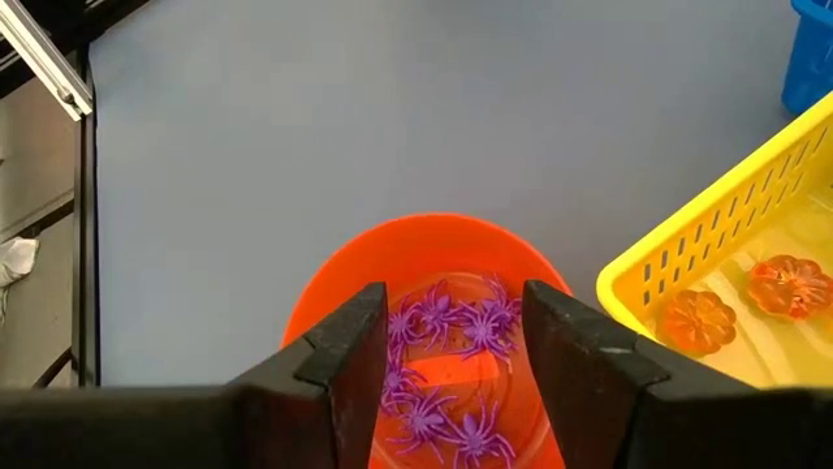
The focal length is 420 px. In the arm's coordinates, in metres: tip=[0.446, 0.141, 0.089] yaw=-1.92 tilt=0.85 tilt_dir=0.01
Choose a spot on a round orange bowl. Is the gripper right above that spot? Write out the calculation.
Round orange bowl: pixel (430, 248)
Spot straight below the gripper: (509, 352)
Offset right in the picture ~ -0.027 m
Offset up in the picture ~ 0.044 m
Picture right, in the arm's axes = (cos(yaw), sin(yaw)) = (cos(-1.92), sin(-1.92)) = (-0.342, -0.940)
Picture up, in the arm's axes = (-sin(yaw), cos(yaw)) = (0.940, -0.342)
Move = offset right * picture right + offset up * picture up = -0.027 * (-0.342, -0.940) + 0.044 * (0.940, -0.342) = (0.051, 0.010) m
Target = tip + move = (0.446, 0.141) + (0.051, 0.010) = (0.497, 0.151) m
Length of the move = sqrt(0.051**2 + 0.010**2) = 0.052 m
Lined up (within 0.02 m)? 0.052 >= 0.02, so no
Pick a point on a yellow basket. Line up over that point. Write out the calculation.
Yellow basket: pixel (785, 173)
Spot straight below the gripper: (509, 352)
Offset right in the picture ~ 0.102 m
Offset up in the picture ~ 0.049 m
Picture right, in the arm's axes = (cos(yaw), sin(yaw)) = (cos(-1.92), sin(-1.92)) = (-0.342, -0.940)
Picture up, in the arm's axes = (-sin(yaw), cos(yaw)) = (0.940, -0.342)
Move = offset right * picture right + offset up * picture up = 0.102 * (-0.342, -0.940) + 0.049 * (0.940, -0.342) = (0.011, -0.113) m
Target = tip + move = (0.446, 0.141) + (0.011, -0.113) = (0.457, 0.028) m
Length of the move = sqrt(0.011**2 + (-0.113)**2) = 0.114 m
Lined up to begin with (within 0.02 m)? 0.114 >= 0.02, so no
